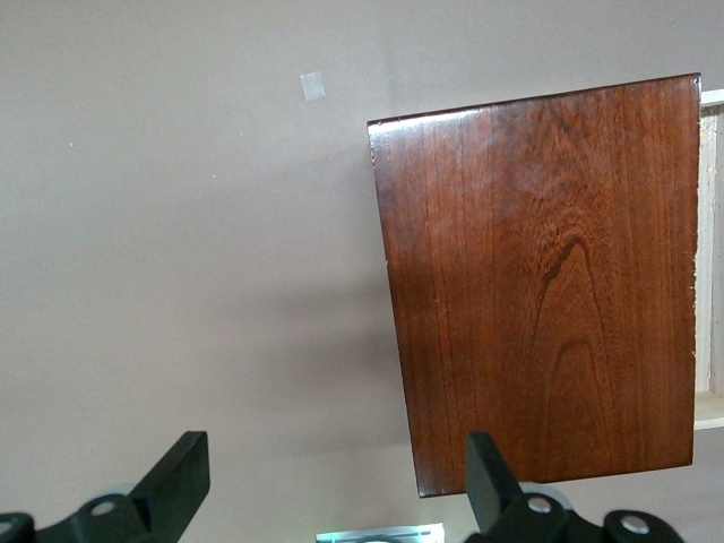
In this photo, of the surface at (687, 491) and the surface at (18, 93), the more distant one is the surface at (687, 491).
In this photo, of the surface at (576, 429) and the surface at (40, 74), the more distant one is the surface at (40, 74).
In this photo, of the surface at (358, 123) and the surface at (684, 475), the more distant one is the surface at (684, 475).
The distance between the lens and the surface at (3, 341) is 23.9 in.
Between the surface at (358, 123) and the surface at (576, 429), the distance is 16.1 in.
